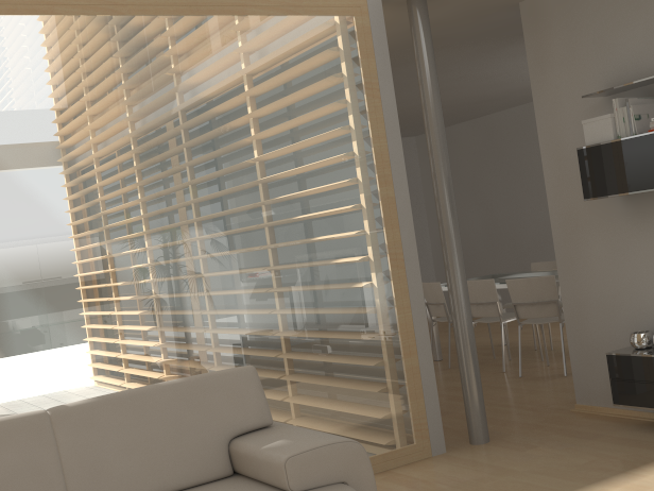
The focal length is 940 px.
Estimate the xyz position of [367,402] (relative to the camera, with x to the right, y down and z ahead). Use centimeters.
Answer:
(23, 88, 531)

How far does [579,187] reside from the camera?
229 inches

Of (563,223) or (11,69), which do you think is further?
(563,223)

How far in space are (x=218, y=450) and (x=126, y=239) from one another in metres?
1.31

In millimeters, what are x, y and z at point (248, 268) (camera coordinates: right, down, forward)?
(-410, 120, 5029)

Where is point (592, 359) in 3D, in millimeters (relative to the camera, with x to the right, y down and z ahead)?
(1693, 728, 5903)

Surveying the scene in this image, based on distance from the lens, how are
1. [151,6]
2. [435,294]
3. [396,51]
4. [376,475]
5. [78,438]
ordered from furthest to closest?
[435,294]
[396,51]
[376,475]
[151,6]
[78,438]

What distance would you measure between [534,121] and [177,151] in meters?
7.65

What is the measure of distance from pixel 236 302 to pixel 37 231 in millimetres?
1053

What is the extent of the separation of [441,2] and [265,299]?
2.20 m

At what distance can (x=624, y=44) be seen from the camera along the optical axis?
5332mm

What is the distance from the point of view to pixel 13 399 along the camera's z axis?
4445 mm

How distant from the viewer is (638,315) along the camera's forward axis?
18.1 feet

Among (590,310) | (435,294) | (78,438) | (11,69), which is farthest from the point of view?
(435,294)

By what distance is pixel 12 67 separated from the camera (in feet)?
14.9

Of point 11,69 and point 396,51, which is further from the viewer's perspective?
point 396,51

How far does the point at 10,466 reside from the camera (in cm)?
358

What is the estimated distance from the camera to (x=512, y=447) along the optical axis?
539 centimetres

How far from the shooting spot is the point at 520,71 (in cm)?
906

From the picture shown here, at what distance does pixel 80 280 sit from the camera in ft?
15.2

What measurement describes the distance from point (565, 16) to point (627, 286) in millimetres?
1705

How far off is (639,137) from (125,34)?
273 centimetres
